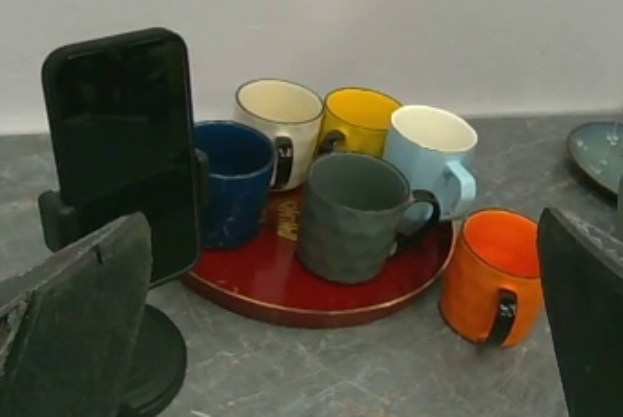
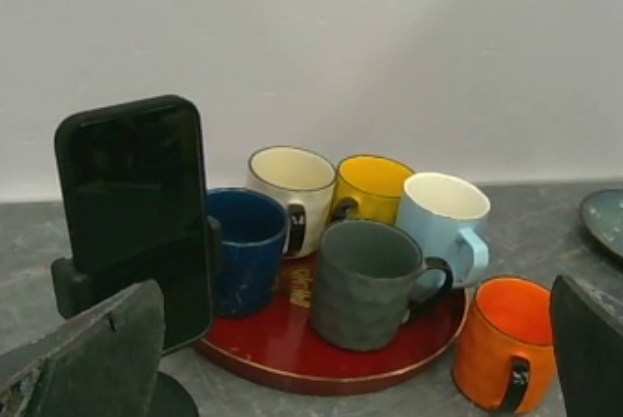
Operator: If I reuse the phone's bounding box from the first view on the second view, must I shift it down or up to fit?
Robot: Down.
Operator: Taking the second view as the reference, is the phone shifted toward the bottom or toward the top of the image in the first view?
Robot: Toward the top.
